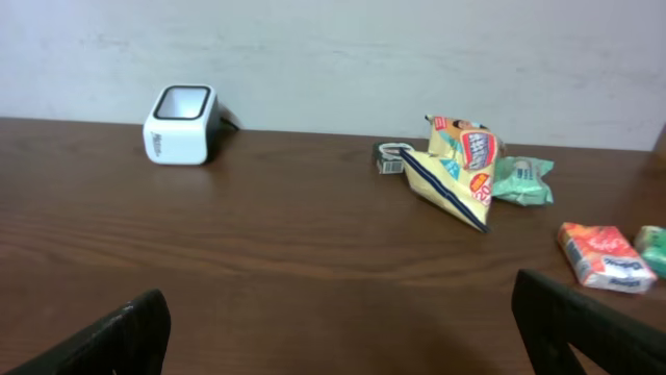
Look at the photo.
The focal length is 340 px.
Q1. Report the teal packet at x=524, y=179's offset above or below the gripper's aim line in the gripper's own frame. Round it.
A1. down 10 centimeters

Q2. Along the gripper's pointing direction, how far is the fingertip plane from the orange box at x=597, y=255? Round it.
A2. 19 centimeters

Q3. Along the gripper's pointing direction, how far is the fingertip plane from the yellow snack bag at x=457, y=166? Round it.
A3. 31 centimeters

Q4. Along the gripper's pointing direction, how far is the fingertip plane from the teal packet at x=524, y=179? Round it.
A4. 32 centimeters

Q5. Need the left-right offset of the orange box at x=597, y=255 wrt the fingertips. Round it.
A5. right 25 centimeters

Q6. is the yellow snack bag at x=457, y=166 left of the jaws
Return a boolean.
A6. false

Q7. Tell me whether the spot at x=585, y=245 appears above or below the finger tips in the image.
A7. above

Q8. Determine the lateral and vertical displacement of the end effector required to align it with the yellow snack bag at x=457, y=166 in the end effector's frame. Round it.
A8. right 15 centimeters, then down 8 centimeters

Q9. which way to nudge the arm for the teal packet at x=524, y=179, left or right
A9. right

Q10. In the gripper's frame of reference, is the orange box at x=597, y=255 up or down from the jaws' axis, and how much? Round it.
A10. down 12 centimeters

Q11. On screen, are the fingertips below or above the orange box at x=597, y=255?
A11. below

